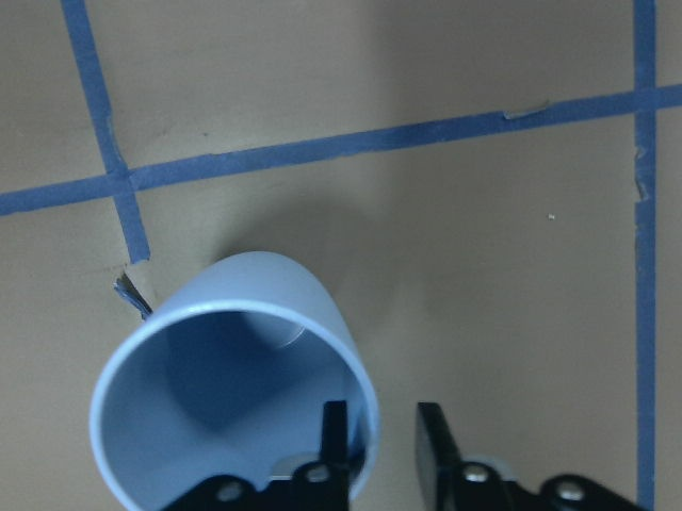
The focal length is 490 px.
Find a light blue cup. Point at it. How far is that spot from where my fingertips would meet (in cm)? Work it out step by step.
Where the fingertips would meet: pixel (382, 434), depth ≈ 16.0 cm
Light blue cup: pixel (218, 388), depth ≈ 20.2 cm
Ahead = object depth - fingertip depth = 20.2 - 16.0 = 4.2 cm
Right of the fingertips ≈ -6.3 cm
Down from the fingertips ≈ -0.4 cm
Distance = sqrt(ahead^2 + right^2 + down^2) = sqrt(4.2^2 + (-6.3)^2 + (-0.4)^2) = 7.6 cm
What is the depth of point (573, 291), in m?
0.24
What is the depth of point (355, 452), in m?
0.14
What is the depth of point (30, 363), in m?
0.24
